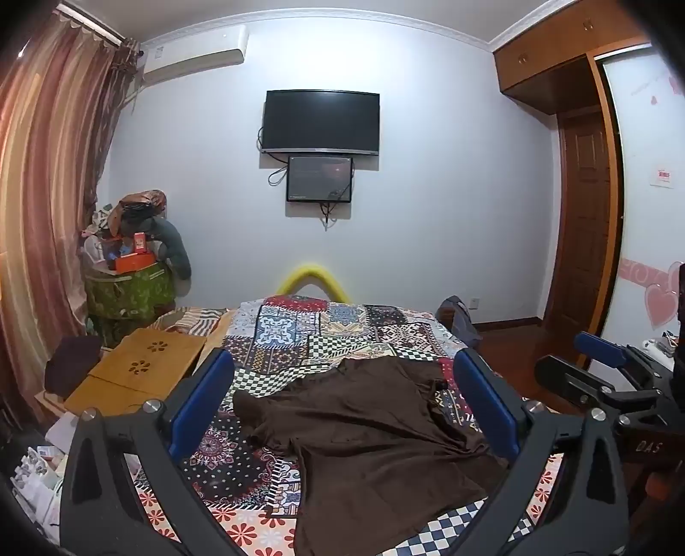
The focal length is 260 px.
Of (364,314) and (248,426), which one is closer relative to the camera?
(248,426)

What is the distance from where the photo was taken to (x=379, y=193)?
1644 mm

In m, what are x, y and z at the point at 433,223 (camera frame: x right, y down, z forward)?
(0.627, -0.369, 1.728)

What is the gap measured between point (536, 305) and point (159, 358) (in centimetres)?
280.7

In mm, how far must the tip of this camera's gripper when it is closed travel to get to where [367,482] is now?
263

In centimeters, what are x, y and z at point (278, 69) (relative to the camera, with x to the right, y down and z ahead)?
(-44.9, -141.7, 134.9)

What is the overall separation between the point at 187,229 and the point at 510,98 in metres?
2.774

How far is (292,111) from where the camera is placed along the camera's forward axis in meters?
1.389

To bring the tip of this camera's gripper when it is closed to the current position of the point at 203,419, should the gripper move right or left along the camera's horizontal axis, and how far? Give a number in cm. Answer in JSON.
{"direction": "left", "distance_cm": 5.4}

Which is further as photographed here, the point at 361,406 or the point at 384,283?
the point at 384,283

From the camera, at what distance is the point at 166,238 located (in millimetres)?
1390

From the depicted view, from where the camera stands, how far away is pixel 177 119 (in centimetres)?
135.4

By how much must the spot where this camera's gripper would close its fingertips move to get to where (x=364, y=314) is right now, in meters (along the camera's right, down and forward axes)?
(0.081, 0.111, 0.851)

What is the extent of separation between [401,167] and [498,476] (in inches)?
67.08

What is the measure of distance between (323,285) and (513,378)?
1.442 meters

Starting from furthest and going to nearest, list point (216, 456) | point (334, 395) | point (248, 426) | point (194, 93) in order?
point (194, 93) > point (334, 395) > point (248, 426) > point (216, 456)

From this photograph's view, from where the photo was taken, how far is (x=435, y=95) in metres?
1.490

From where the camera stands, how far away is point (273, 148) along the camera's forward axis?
144.1 cm

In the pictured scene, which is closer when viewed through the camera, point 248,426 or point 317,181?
point 248,426

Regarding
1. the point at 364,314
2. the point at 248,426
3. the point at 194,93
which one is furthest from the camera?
the point at 194,93

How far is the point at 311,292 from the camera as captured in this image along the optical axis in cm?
175.3

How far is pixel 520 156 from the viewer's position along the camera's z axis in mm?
1655

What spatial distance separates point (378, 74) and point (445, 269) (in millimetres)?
1498

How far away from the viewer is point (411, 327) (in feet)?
2.989

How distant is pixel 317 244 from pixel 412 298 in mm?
776

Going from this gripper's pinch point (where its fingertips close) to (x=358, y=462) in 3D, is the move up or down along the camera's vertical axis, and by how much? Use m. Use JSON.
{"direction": "down", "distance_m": 0.229}

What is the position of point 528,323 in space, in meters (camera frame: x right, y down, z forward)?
(1.777, 0.453, 2.053)
